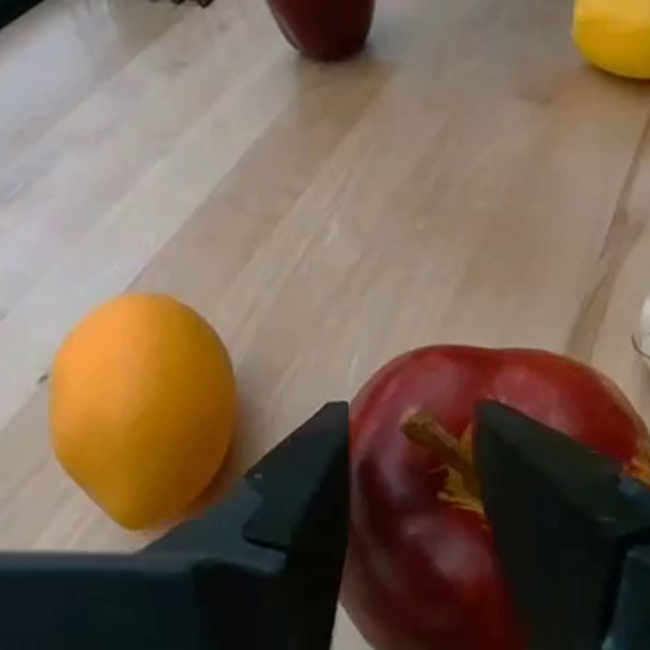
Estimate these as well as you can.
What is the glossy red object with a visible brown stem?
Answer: It is a red apple.
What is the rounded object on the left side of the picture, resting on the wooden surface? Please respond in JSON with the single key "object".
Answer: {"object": "orange-yellow fruit"}
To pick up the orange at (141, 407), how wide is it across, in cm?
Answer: 6.1 cm
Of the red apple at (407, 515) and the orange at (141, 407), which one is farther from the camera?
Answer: the orange
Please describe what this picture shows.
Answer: The picture shows a dark two-fingered gripper positioned around a red apple on a light wooden surface, with an orange-yellow fruit to the left and red and yellow objects partly visible in the background.
